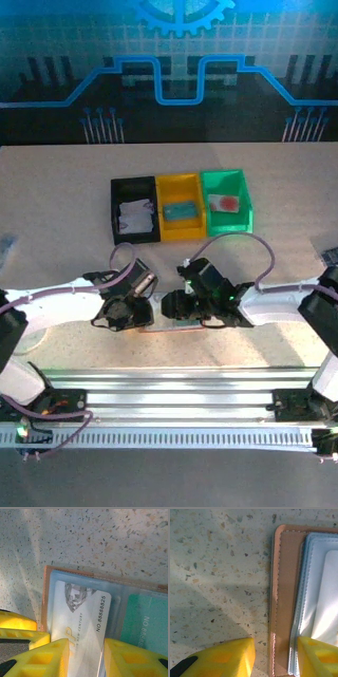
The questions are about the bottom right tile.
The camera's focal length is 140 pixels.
Prompt: If the jaws kept going straight ahead, would they pass within 1.4 cm of the pinkish-tan card holder seen at (281, 596)? (Y/N)
Response: N

